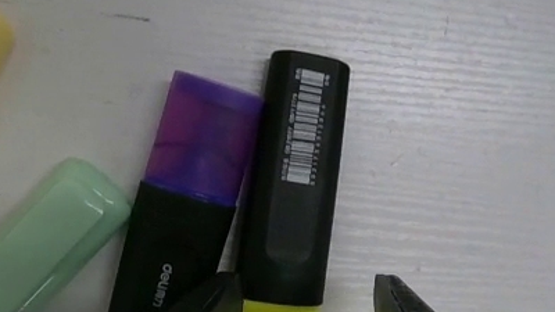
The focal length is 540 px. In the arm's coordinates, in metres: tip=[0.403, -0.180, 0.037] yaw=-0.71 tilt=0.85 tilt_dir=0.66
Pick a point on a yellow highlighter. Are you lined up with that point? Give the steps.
Yellow highlighter: at (290, 197)
Where the gripper would land if lowered vertically: (300, 279)
Error right in the picture: about -0.003 m
Error up in the picture: about 0.024 m
Picture right, in the arm's axes = (cos(yaw), sin(yaw)) = (cos(-0.71), sin(-0.71)) = (0.758, -0.652)
Picture up, in the arm's axes = (-sin(yaw), cos(yaw)) = (0.652, 0.758)
Move = error right * picture right + error up * picture up = -0.003 * (0.758, -0.652) + 0.024 * (0.652, 0.758) = (0.013, 0.020) m
New position = tip + move = (0.403, -0.180) + (0.013, 0.020) = (0.416, -0.160) m
Length of the move = sqrt(0.013^2 + 0.020^2) = 0.024 m
Lined up (within 0.02 m)? 0.024 >= 0.02, so no
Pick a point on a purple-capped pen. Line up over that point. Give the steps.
Purple-capped pen: at (186, 200)
Where the gripper would land if lowered vertically: (300, 279)
Error right in the picture: about -0.032 m
Error up in the picture: about 0.024 m
Picture right, in the arm's axes = (cos(yaw), sin(yaw)) = (cos(-0.71), sin(-0.71)) = (0.758, -0.652)
Picture up, in the arm's axes = (-sin(yaw), cos(yaw)) = (0.652, 0.758)
Move = error right * picture right + error up * picture up = -0.032 * (0.758, -0.652) + 0.024 * (0.652, 0.758) = (-0.009, 0.039) m
New position = tip + move = (0.403, -0.180) + (-0.009, 0.039) = (0.394, -0.141) m
Length of the move = sqrt((-0.009)^2 + 0.039^2) = 0.040 m
Already lined up (within 0.02 m)? 0.040 >= 0.02, so no
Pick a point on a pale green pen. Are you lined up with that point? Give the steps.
Pale green pen: at (71, 214)
Where the gripper would land if lowered vertically: (300, 279)
Error right in the picture: about -0.062 m
Error up in the picture: about 0.020 m
Picture right, in the arm's axes = (cos(yaw), sin(yaw)) = (cos(-0.71), sin(-0.71)) = (0.758, -0.652)
Picture up, in the arm's axes = (-sin(yaw), cos(yaw)) = (0.652, 0.758)
Move = error right * picture right + error up * picture up = -0.062 * (0.758, -0.652) + 0.020 * (0.652, 0.758) = (-0.034, 0.056) m
New position = tip + move = (0.403, -0.180) + (-0.034, 0.056) = (0.369, -0.124) m
Length of the move = sqrt((-0.034)^2 + 0.056^2) = 0.066 m
Lined up (within 0.02 m)? 0.066 >= 0.02, so no
